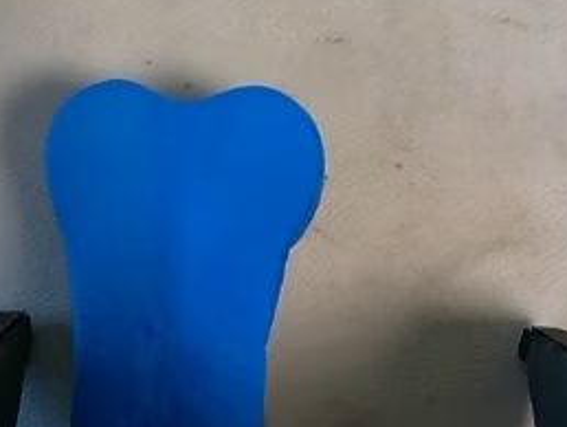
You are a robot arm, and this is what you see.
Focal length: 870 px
- Tell me the distance from the viewpoint to the spot at [187, 34]. Answer in a sentence.
- Relative to the camera, the spot at [187, 34] sits at a depth of 13.3 cm.
- What's the depth of the blue bone-shaped eraser at pixel [170, 355] in this frame? Answer in a sentence.
- Relative to the camera, the blue bone-shaped eraser at pixel [170, 355] sits at a depth of 11.7 cm.
- What's the camera depth reading for the spot at [130, 62]? Answer in a sentence.
- The distance between the lens and the spot at [130, 62] is 13.2 cm.
